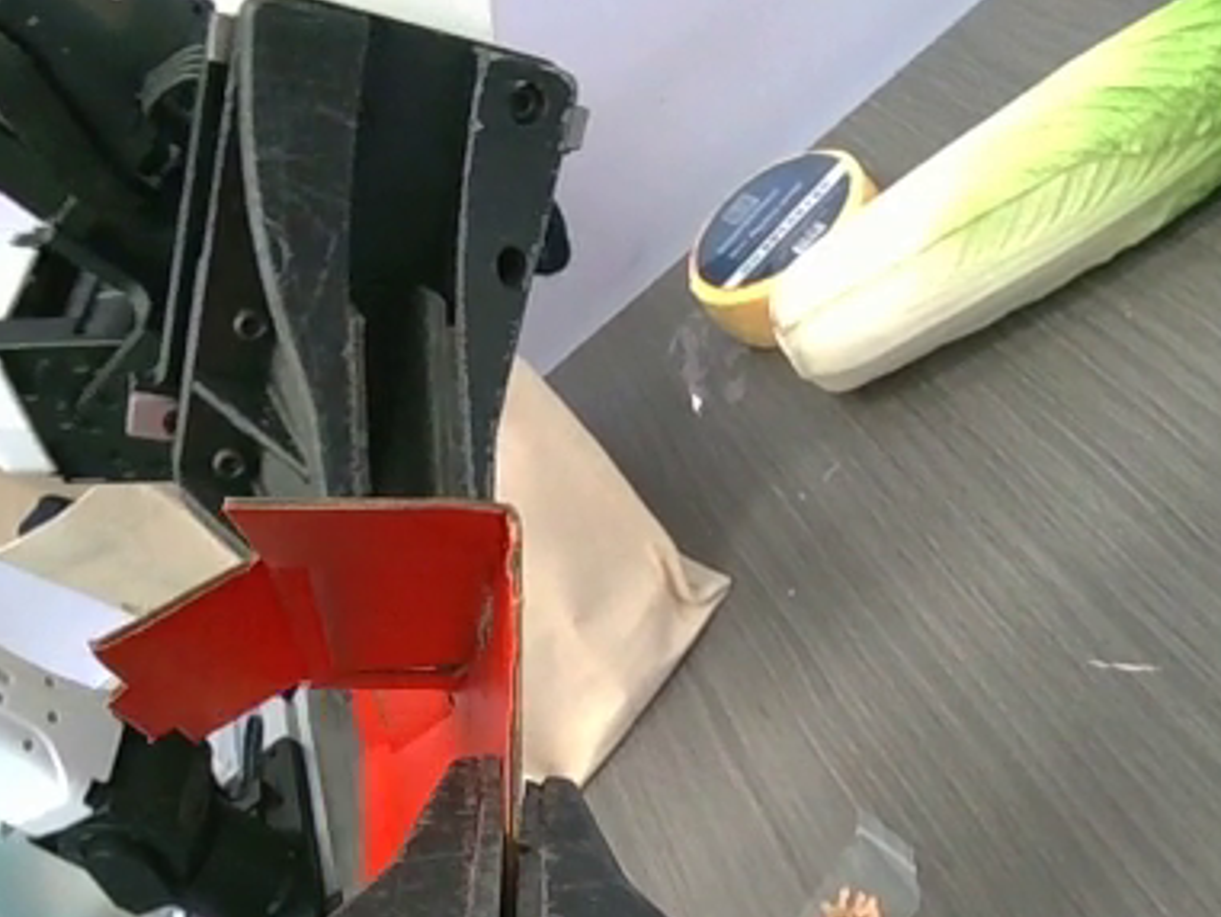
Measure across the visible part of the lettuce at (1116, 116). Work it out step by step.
Actual size ≈ 7.8 cm
Endpoints: (1081, 57), (1177, 216)
Size in pixels = sqrt((1177 - 1081)^2 + (216 - 57)^2) = 186 px
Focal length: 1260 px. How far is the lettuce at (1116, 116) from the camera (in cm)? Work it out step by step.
Depth = focal length * actual size / size in pixels = 1260 * 7.8 / 186 = 52.8 cm
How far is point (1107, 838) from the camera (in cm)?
42.9
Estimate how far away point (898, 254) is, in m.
0.555
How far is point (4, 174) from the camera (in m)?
0.317
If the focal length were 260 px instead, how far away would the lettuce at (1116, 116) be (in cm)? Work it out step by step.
Depth = focal length * actual size / size in pixels = 260 * 7.8 / 186 = 10.9 cm
